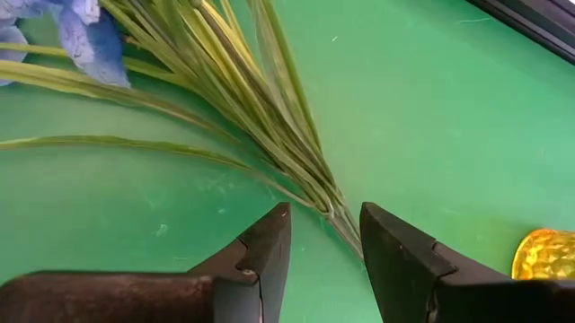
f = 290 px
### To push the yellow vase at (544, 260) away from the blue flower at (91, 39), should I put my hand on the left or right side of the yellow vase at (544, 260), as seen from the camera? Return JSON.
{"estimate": "left"}

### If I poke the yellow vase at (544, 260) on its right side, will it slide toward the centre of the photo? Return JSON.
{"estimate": "yes"}

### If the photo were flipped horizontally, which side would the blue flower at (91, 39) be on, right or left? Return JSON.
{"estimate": "right"}

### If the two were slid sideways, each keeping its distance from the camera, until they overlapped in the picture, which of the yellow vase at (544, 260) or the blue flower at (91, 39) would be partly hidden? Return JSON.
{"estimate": "the yellow vase"}

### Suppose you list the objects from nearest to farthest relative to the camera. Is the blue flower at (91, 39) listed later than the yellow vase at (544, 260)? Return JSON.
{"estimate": "no"}

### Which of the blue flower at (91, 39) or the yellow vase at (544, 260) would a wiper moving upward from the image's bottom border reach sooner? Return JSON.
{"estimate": "the yellow vase"}

